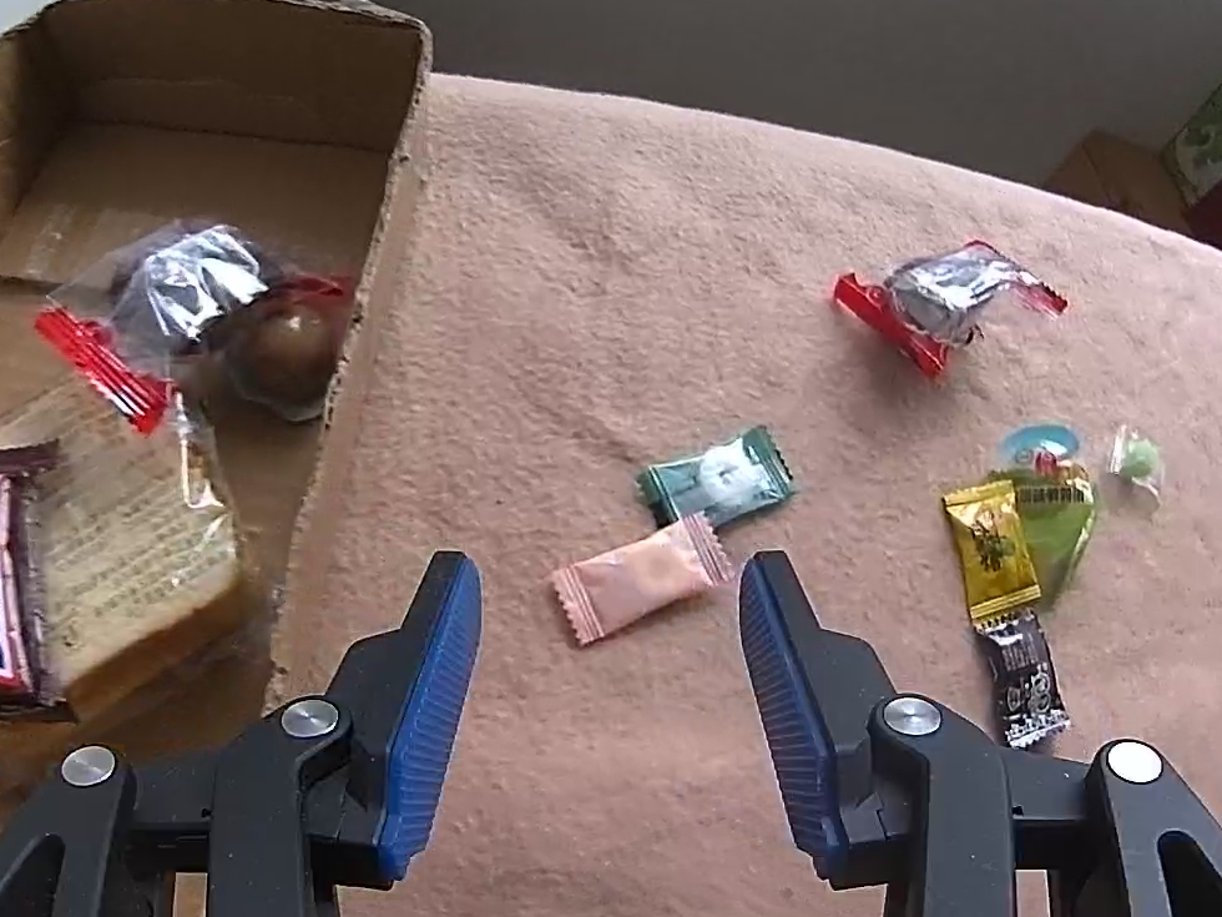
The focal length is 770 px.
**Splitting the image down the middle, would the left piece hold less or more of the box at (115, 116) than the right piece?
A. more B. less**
A.

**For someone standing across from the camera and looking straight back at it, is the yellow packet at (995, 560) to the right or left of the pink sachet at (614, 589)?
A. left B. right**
A.

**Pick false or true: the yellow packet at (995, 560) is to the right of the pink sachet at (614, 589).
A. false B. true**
B.

